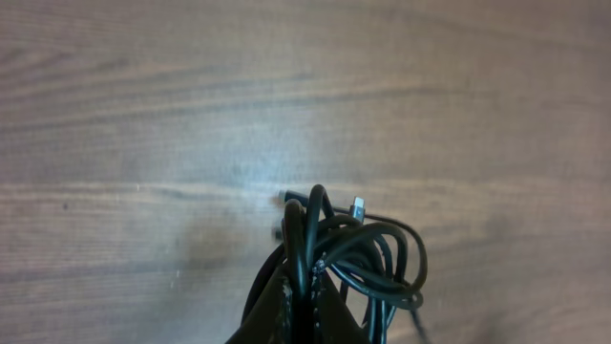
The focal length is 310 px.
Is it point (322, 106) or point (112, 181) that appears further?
point (322, 106)

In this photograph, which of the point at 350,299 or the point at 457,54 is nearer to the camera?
the point at 350,299

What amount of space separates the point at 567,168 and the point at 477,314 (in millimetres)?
253

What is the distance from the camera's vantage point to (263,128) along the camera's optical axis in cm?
32.5

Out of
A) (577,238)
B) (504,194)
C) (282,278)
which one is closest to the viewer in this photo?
(282,278)

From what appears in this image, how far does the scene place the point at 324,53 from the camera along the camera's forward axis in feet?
1.164

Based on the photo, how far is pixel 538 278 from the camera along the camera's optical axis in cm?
40.1

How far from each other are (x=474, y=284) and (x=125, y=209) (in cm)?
39.4

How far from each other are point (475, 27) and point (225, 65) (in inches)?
13.57

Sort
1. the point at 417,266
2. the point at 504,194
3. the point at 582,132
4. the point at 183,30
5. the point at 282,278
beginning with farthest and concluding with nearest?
1. the point at 582,132
2. the point at 504,194
3. the point at 417,266
4. the point at 183,30
5. the point at 282,278

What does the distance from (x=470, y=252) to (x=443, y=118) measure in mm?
169

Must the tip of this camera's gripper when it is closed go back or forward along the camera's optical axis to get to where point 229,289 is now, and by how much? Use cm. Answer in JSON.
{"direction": "forward", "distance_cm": 20.2}

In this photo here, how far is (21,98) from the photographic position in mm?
270

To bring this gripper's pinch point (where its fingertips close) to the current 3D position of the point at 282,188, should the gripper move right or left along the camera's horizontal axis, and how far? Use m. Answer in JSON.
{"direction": "left", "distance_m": 0.024}

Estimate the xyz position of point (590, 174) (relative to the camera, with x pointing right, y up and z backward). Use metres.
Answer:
(0.416, -0.003, -0.450)

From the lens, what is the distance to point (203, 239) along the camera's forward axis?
0.296 m

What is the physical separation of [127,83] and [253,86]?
0.120 m

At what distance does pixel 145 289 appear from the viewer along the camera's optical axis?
278 millimetres

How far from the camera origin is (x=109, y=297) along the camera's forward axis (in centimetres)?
27.0

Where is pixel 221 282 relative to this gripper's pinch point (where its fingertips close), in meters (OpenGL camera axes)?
(-0.081, -0.071, -0.201)

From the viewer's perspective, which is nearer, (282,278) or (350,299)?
(282,278)

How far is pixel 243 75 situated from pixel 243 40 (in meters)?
0.040

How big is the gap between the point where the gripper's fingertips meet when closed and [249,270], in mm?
225

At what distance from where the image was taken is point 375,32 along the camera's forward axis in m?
0.377

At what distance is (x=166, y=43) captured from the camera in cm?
30.9

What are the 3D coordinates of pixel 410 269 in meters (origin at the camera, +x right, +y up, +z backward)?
(0.118, -0.111, -0.352)

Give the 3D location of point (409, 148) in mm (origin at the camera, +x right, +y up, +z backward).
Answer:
(122, 29, -370)
